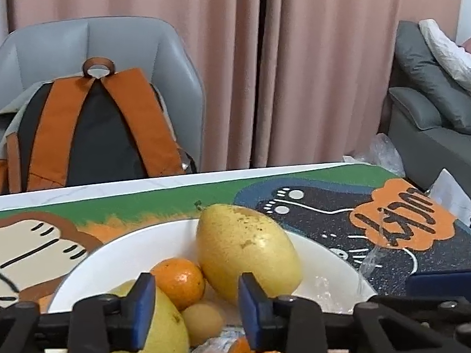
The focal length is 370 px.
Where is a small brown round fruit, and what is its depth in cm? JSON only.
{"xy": [203, 318], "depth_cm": 21.3}
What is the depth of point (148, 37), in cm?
70.8
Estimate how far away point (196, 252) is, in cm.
26.8
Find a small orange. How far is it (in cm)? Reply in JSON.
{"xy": [178, 275], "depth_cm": 23.2}
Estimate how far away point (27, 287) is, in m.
0.267
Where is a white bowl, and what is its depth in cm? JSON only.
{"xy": [331, 282], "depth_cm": 24.0}
